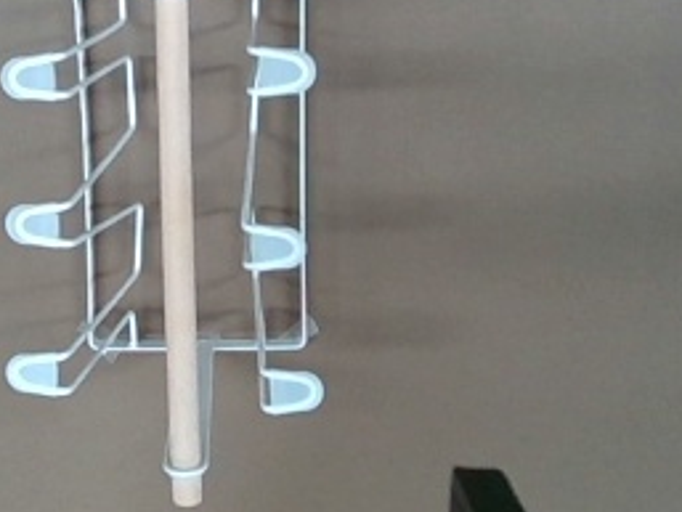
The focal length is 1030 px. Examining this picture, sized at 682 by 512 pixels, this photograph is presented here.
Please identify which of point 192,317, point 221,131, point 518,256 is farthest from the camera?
point 518,256

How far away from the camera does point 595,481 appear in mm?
697

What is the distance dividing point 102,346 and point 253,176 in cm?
13.8

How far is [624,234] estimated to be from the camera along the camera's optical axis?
2.131 ft

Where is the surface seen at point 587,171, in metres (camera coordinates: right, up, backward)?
(0.146, 0.052, -0.635)

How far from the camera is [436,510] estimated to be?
694 millimetres

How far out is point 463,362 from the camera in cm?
66.5

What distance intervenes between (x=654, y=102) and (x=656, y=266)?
0.102m

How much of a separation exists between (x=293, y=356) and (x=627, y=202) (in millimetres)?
223

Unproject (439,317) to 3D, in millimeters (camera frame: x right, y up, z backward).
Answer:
(58, -36, -654)

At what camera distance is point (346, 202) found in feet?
2.059

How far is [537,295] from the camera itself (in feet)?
2.153

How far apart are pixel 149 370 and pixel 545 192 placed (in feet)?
0.873

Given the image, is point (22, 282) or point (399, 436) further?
point (399, 436)

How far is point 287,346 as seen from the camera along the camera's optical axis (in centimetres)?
63.9

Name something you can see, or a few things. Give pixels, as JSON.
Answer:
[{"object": "cup holder", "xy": [163, 224]}]

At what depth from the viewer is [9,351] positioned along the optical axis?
63.7 cm
